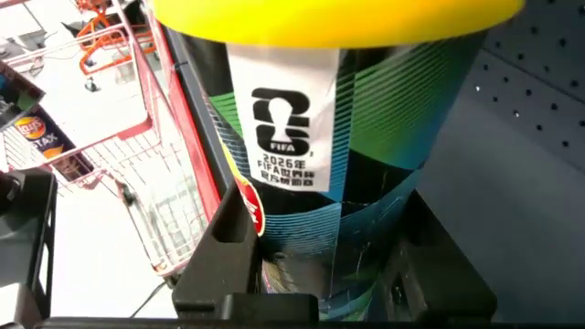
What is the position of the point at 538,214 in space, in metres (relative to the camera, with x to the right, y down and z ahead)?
(0.201, 0.039, 0.246)

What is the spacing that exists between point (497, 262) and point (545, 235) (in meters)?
0.049

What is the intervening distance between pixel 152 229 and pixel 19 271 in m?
0.958

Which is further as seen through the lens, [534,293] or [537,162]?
[537,162]

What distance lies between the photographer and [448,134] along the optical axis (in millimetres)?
313

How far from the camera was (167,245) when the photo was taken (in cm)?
125.7

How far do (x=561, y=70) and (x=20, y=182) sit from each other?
2.413 ft

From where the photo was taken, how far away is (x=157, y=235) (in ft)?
4.296

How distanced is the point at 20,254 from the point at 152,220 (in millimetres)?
952

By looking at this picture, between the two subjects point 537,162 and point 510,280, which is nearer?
point 510,280

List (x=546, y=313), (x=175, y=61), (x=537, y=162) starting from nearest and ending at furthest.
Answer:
(x=546, y=313) < (x=537, y=162) < (x=175, y=61)

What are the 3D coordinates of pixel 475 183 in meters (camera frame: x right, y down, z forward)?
(0.165, 0.016, 0.271)

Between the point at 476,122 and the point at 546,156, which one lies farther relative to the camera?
the point at 476,122

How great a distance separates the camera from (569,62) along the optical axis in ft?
0.830

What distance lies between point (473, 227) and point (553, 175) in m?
0.101

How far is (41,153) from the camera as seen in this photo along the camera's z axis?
66.5cm

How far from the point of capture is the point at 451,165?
0.286 metres

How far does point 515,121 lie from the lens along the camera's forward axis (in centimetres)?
30.8

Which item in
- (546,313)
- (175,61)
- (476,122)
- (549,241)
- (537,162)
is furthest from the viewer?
(175,61)

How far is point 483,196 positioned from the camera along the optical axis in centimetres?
26.0

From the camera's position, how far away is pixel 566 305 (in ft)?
0.666

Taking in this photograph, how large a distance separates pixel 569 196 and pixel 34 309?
1.972ft

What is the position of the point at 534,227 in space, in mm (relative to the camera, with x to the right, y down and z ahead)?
(192, 49, 239)
